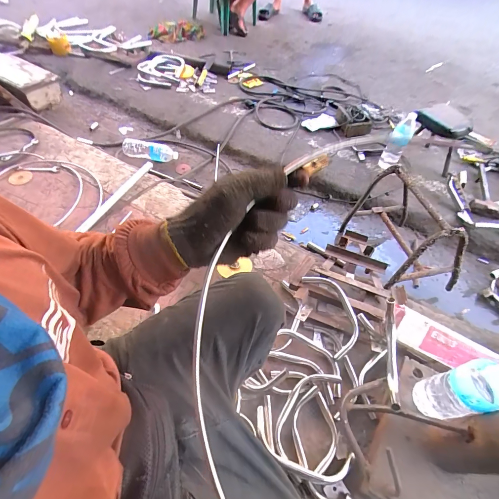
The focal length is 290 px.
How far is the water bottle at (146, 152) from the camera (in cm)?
138.4
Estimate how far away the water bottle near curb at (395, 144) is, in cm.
134.8
